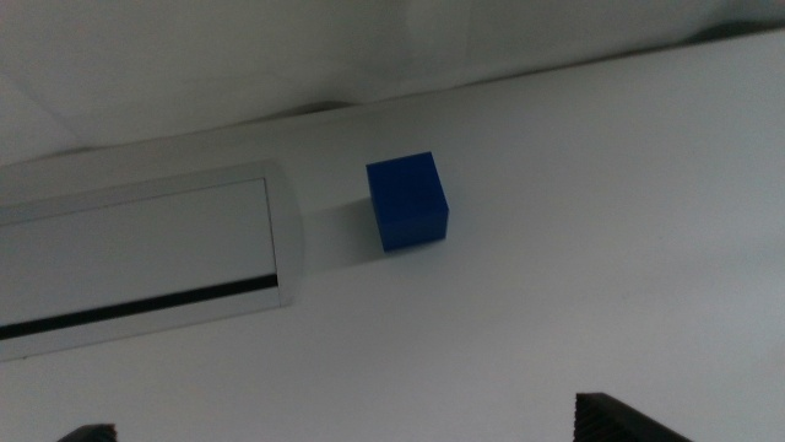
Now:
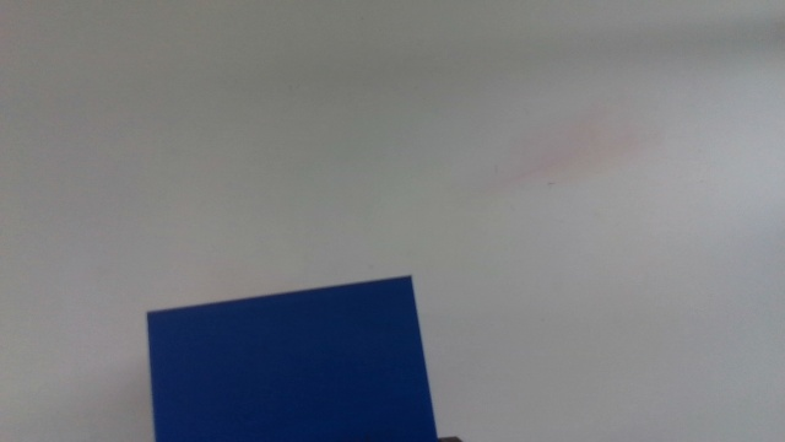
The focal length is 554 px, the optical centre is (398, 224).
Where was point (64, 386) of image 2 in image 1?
out of view
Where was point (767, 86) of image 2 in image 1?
out of view
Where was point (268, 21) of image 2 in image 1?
[613, 276]
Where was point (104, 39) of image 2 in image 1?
[505, 293]
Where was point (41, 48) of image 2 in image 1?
[463, 300]
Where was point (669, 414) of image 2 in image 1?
out of view
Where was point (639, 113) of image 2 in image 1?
out of view
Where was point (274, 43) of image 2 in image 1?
[620, 290]
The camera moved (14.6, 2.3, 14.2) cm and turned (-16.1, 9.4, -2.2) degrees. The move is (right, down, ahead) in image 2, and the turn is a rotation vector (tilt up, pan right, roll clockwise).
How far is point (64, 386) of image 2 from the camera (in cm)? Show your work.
In image 1: out of view, so can't triangulate
Depth by eye ≈ 24.9 cm
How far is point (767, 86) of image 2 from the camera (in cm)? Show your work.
In image 1: out of view, so can't triangulate
Depth by eye ≈ 26.4 cm
